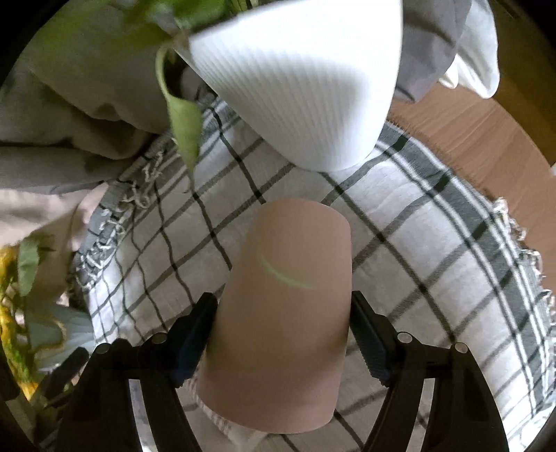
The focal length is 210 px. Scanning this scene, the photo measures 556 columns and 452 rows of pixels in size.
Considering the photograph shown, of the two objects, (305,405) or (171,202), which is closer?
(305,405)

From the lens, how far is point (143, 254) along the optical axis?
24.3 cm

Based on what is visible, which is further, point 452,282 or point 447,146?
point 447,146

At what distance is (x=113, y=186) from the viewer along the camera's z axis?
24.8 cm

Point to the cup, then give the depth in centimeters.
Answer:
[288,313], 8.6 centimeters

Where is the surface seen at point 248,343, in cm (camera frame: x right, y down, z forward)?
(-1.3, 4.4, 8.1)

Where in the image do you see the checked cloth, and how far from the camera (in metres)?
(434, 250), 0.137 metres

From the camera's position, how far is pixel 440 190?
5.61 inches

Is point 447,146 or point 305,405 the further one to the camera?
point 447,146

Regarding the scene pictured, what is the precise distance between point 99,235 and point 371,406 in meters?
0.42

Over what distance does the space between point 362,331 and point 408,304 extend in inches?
3.03

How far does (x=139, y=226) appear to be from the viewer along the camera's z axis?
0.26 m

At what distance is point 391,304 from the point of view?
5.59 inches

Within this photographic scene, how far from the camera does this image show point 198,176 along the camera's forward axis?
0.773ft

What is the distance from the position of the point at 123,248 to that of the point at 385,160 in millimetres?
358

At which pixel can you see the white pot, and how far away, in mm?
[306,87], 83 mm

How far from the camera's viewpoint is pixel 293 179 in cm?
19.4

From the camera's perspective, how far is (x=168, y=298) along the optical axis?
0.701ft

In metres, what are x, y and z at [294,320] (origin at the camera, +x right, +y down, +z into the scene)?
(0.006, 0.034, 0.085)

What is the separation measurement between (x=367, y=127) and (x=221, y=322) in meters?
0.15
